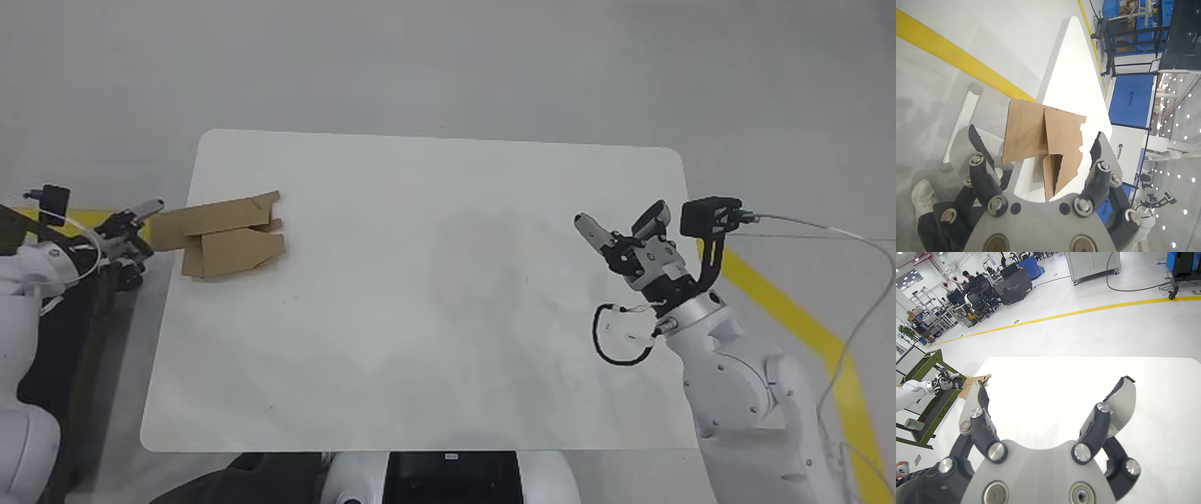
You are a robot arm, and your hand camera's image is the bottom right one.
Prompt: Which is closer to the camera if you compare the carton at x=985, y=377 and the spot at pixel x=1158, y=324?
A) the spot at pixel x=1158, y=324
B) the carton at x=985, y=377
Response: B) the carton at x=985, y=377

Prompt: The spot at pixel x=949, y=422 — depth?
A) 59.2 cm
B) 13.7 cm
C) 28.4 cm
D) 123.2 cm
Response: A) 59.2 cm

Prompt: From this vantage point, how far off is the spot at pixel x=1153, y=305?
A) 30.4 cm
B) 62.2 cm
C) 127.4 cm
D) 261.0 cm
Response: C) 127.4 cm

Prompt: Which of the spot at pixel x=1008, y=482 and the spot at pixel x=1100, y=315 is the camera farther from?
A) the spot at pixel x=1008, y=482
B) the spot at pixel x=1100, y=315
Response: B) the spot at pixel x=1100, y=315

